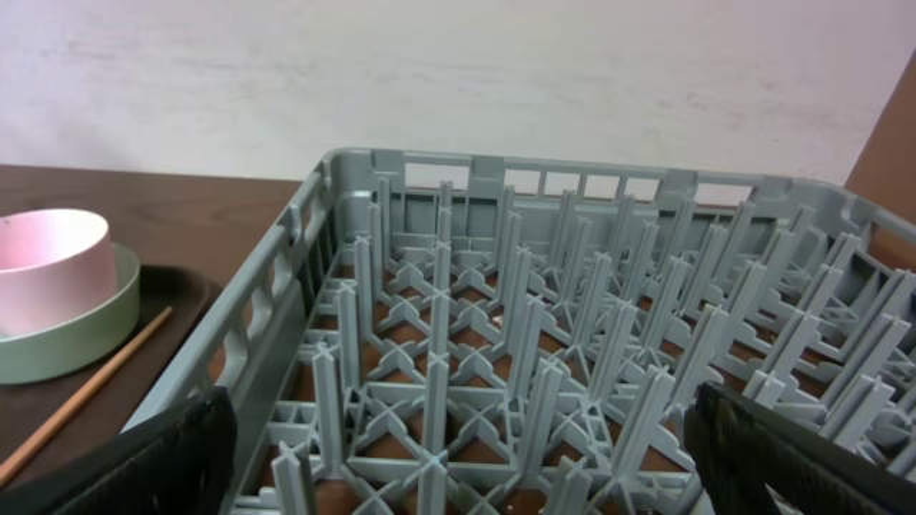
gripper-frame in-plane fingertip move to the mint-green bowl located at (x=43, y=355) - left by 25 centimetres, down by 10 centimetres
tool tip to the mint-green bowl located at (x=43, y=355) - 31 centimetres
